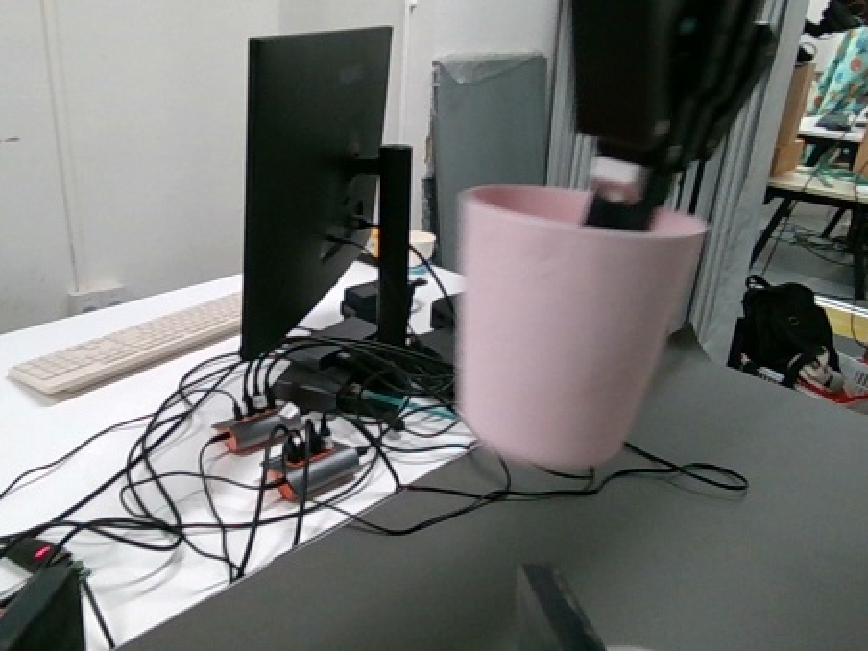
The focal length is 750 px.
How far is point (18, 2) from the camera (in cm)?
201.3
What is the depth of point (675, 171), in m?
0.33
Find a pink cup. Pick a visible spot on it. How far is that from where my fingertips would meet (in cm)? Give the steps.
Where the fingertips would meet: pixel (303, 612), depth ≈ 16.4 cm
Pink cup: pixel (571, 304), depth ≈ 32.3 cm
Forward = object depth − fingertip depth = 32.3 − 16.4 = 15.9 cm
Right of the fingertips ≈ 10.6 cm
Down from the fingertips ≈ -7.4 cm
Straight-line distance = √(forward² + right² + down²) = √(15.9² + 10.6² + (-7.4)²) = 20.5 cm
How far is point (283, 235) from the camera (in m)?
0.79
